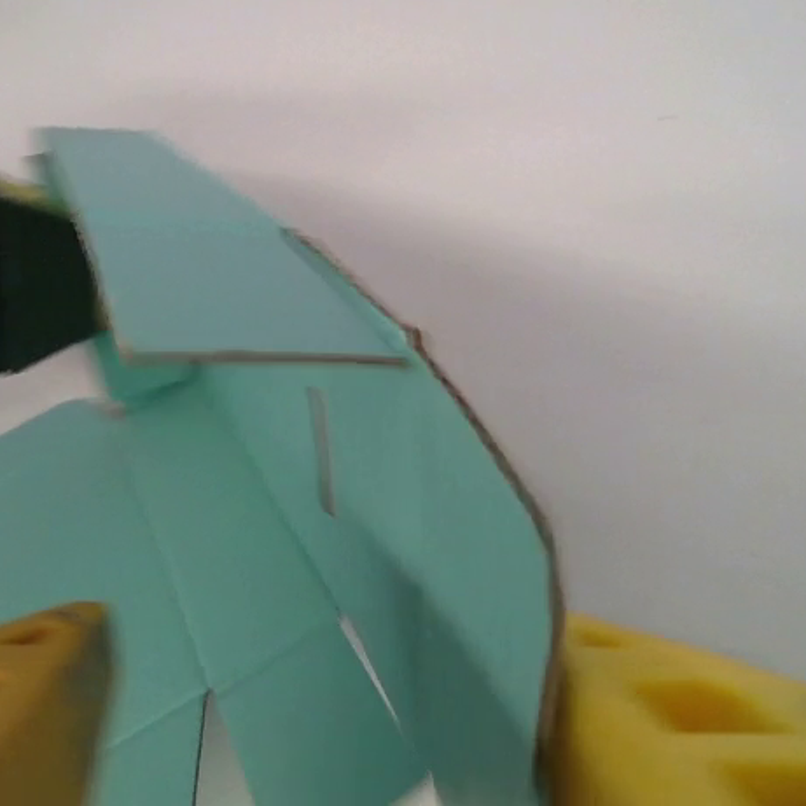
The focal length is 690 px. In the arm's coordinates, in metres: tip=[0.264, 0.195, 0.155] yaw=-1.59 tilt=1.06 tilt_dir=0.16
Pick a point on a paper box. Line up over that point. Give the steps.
Paper box: at (249, 474)
Spot straight below the gripper: (449, 743)
Gap right in the picture ≈ -0.069 m
Gap up in the picture ≈ 0.100 m
Picture right, in the arm's axes = (cos(yaw), sin(yaw)) = (cos(-1.59), sin(-1.59)) = (-0.019, -1.000)
Picture up, in the arm's axes = (-sin(yaw), cos(yaw)) = (1.000, -0.019)
Move = gap right × picture right + gap up × picture up = -0.069 × (-0.019, -1.000) + 0.100 × (1.000, -0.019) = (0.101, 0.067) m
Target = tip + move = (0.264, 0.195) + (0.101, 0.067) = (0.365, 0.262) m
Length of the move = √(0.101² + 0.067²) = 0.121 m
Already lined up (within 0.02 m)? 0.121 ≥ 0.02, so no
